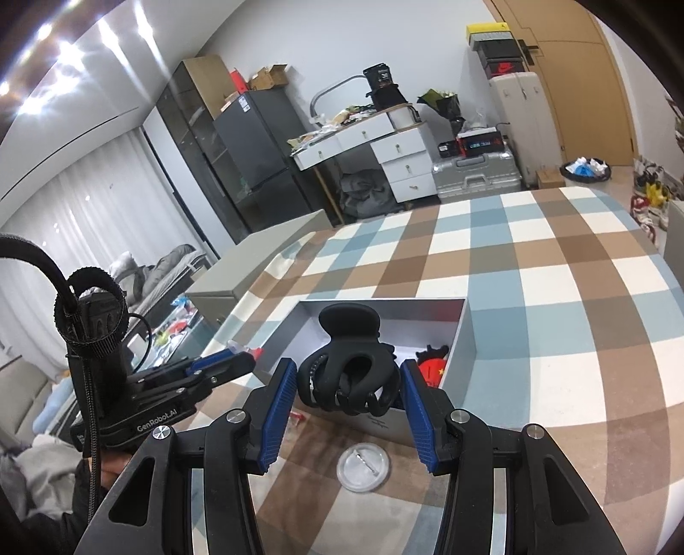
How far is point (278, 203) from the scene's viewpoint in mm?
2108

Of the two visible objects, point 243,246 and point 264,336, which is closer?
point 264,336

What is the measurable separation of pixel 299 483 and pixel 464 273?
0.947ft

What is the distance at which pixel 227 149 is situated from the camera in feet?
6.622

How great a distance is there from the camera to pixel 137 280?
5.037 ft

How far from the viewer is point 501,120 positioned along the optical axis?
1.139 metres

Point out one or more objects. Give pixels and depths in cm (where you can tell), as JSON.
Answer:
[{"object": "red badge", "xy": [432, 367], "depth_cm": 19.8}, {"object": "round clear pin badge", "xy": [364, 468]}]

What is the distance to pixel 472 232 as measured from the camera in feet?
1.205

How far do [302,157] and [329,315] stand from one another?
78.27 inches

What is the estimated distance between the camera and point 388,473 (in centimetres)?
16.0

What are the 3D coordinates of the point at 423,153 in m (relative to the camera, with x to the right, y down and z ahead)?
(0.457, -0.892, 1.413)

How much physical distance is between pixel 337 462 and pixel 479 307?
20.1 centimetres

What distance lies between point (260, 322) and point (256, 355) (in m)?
0.238

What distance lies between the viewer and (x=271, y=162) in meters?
1.858

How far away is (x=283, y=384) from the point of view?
98mm

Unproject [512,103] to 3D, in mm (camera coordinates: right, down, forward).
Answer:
(867, -1031, 908)

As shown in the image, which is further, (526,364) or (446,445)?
(526,364)

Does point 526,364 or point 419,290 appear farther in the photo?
point 419,290
